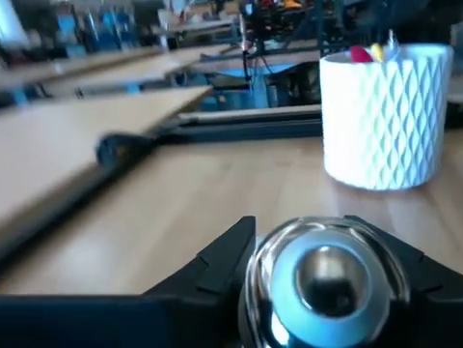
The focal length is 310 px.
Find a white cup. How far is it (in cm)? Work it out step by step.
Pixel: (384, 98)
Endpoints: (386, 61), (392, 189)
Span in pixels = √((392 − 386)² + (189 − 61)²) = 128 px
Actual span ≈ 11.8 cm
Distance = focal length × actual span / span in pixels = 310 × 11.8 / 128 = 28.6 cm
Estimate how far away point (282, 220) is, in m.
0.282
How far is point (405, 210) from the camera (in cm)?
27.4
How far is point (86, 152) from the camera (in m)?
0.608
